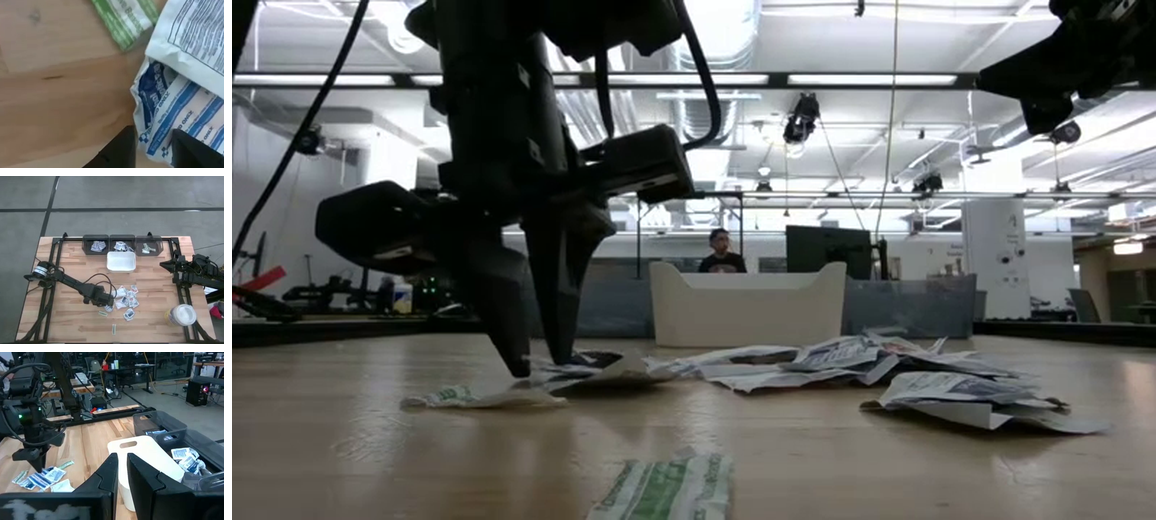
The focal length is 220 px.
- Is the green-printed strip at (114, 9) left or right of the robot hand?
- left
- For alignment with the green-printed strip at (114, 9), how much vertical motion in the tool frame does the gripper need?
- 0.060 m up
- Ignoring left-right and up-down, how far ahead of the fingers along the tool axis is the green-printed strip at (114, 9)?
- ~0.005 m
